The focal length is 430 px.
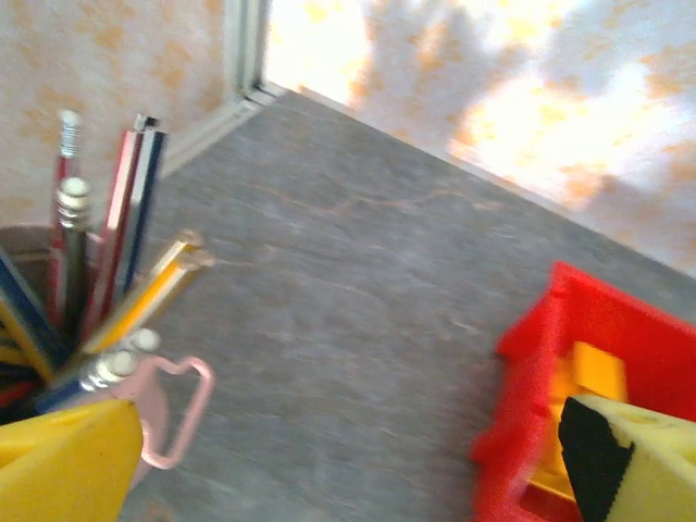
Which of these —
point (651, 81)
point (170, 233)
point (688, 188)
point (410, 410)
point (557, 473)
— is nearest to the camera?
point (557, 473)

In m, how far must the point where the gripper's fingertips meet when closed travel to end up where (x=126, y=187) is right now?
0.119

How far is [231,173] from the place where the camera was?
0.404 m

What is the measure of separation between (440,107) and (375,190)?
0.145m

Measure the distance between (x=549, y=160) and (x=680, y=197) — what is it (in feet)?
0.441

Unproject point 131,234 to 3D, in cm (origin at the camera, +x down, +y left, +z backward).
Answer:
(-1.1, 8.1, -16.4)

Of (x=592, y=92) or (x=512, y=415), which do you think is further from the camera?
(x=592, y=92)

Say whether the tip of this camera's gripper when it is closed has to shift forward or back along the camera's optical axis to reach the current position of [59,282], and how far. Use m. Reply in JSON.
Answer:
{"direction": "forward", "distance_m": 0.081}

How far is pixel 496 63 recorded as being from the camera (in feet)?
1.442

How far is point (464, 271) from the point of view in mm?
387

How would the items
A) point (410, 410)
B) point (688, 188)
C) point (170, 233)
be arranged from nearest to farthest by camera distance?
point (410, 410)
point (170, 233)
point (688, 188)

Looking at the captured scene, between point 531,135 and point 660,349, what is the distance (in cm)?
26.6

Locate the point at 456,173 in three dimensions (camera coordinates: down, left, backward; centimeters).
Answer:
(-10.1, -13.0, -48.8)

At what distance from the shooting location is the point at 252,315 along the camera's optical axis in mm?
309

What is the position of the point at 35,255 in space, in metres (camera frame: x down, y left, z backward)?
(-0.003, 0.129, -0.177)

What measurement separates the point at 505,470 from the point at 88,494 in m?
0.203

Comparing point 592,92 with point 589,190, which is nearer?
point 592,92

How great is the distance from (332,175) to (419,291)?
15.5 centimetres

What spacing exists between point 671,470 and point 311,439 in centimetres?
22.4

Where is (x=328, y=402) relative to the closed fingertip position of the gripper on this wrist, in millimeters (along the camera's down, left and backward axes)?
(57, 10, -185)

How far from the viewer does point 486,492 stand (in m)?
0.233

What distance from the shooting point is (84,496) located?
7.7cm

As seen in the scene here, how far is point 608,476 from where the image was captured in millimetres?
77

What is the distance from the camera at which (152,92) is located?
42.7 centimetres

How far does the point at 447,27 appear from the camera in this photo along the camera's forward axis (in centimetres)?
43.8

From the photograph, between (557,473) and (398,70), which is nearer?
(557,473)

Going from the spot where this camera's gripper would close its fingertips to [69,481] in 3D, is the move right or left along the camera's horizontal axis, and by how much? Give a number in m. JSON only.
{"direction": "left", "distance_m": 0.048}
